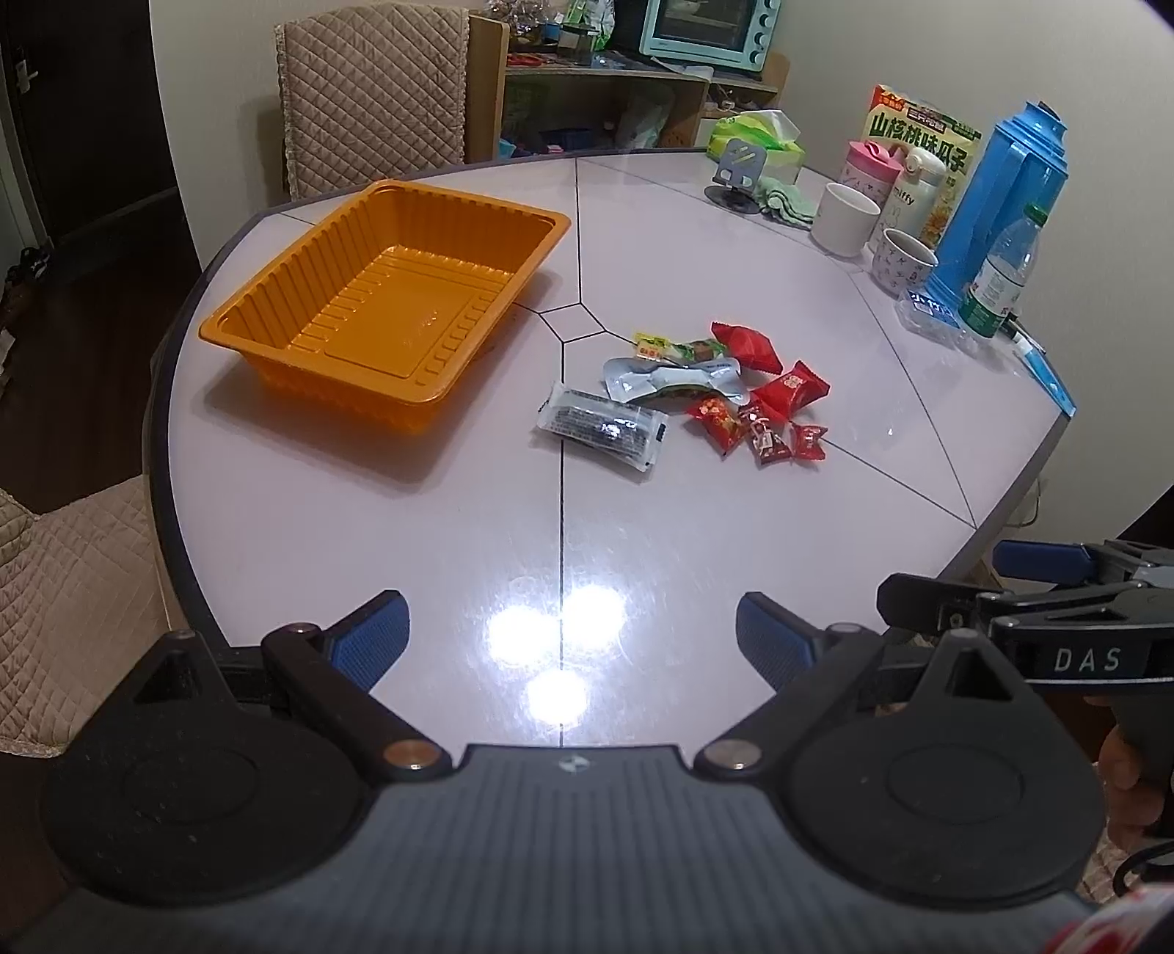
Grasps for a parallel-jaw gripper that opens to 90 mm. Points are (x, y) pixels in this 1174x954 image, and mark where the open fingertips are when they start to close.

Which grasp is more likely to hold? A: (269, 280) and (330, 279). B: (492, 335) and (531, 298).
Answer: A

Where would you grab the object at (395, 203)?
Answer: [[480, 305], [546, 327]]

